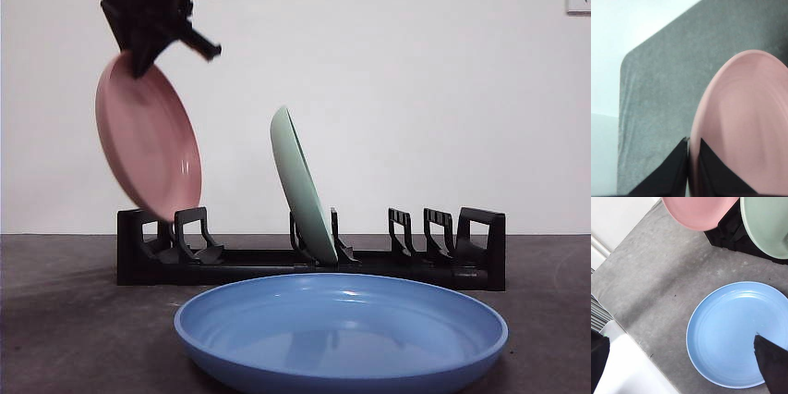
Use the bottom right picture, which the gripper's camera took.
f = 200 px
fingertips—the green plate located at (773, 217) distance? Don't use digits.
Thirty-four centimetres.
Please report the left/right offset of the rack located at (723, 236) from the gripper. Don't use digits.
Right: ten centimetres.
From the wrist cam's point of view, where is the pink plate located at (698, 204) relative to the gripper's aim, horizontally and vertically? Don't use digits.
Right: four centimetres and up: nine centimetres.
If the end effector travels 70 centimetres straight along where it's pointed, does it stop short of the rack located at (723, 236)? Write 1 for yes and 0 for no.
0
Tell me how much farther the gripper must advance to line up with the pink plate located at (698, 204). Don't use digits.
Forty-three centimetres.
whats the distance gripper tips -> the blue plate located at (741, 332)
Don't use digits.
Twenty-seven centimetres.
